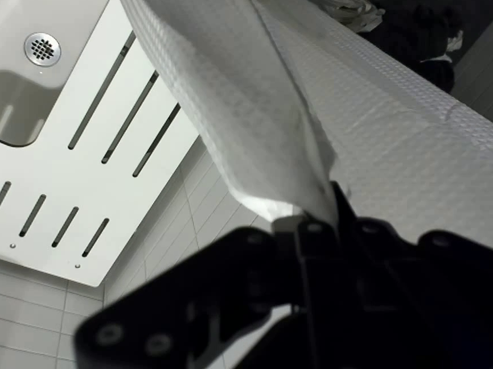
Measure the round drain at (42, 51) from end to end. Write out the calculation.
True size ≈ 10.9 cm
Edges: (42, 32), (42, 66)
Apparent size = 66 − 32 = 34 px
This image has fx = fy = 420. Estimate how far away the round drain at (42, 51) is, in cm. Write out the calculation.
Depth = focal length × true size ÷ apparent size = 420 × 10.9 ÷ 34 = 134.6 cm
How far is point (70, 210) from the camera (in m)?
1.142
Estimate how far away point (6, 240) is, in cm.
113.9
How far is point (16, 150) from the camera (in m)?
1.027
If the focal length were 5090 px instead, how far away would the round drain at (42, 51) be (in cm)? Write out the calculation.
Depth = focal length × true size ÷ apparent size = 5090 × 10.9 ÷ 34 = 1631.8 cm
